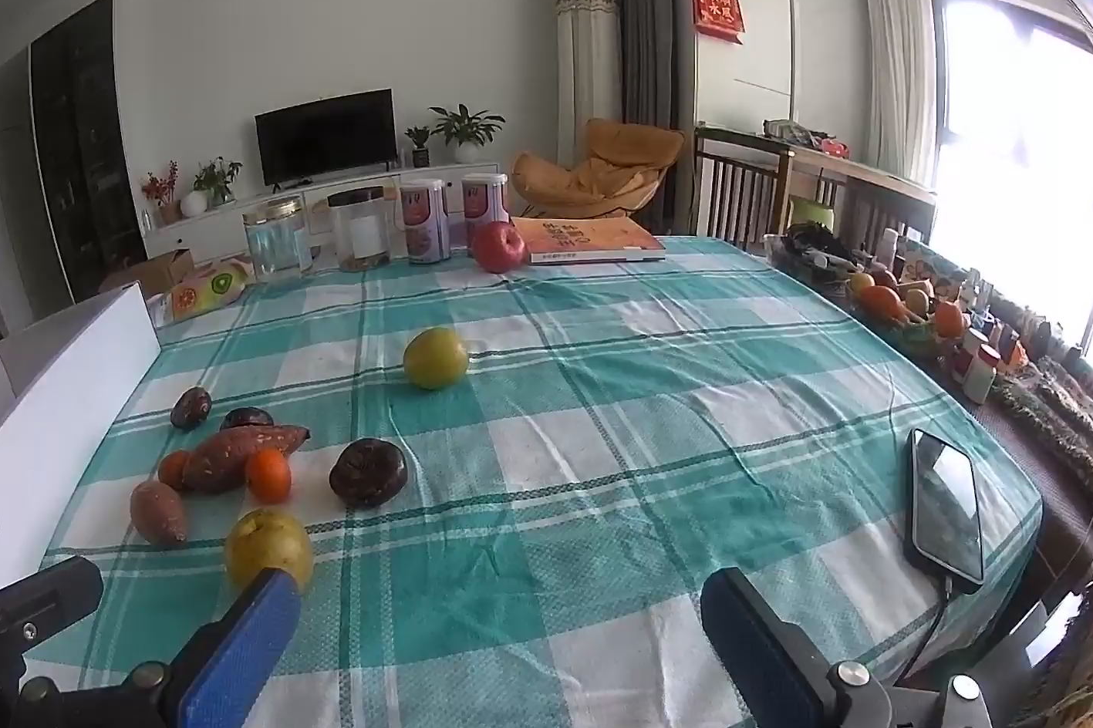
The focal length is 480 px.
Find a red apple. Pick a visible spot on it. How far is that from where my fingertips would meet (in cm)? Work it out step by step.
Where the fingertips would meet: pixel (502, 565), depth ~ 12.9 cm
Red apple: pixel (497, 246), depth ~ 56.4 cm
Forward = object depth - fingertip depth = 56.4 - 12.9 = 43.5 cm
Right of the fingertips ~ -0.3 cm
Down from the fingertips ~ -27.3 cm
Distance = sqrt(forward**2 + right**2 + down**2) = sqrt(43.5**2 + (-0.3)**2 + (-27.3)**2) = 51.4 cm
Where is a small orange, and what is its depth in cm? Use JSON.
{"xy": [269, 476], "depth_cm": 27.1}
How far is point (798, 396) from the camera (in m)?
0.359
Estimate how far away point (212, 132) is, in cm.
212.0
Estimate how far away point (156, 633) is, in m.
0.202
